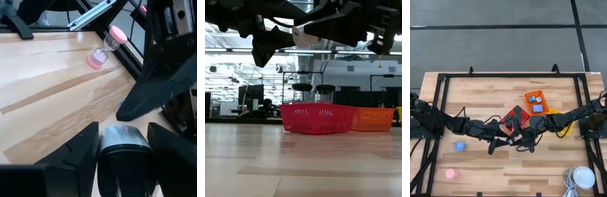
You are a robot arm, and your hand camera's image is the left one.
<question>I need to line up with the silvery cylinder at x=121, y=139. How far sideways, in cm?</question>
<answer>0.3 cm to the left</answer>
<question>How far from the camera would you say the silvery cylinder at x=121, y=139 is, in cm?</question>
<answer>around 8.8 cm</answer>
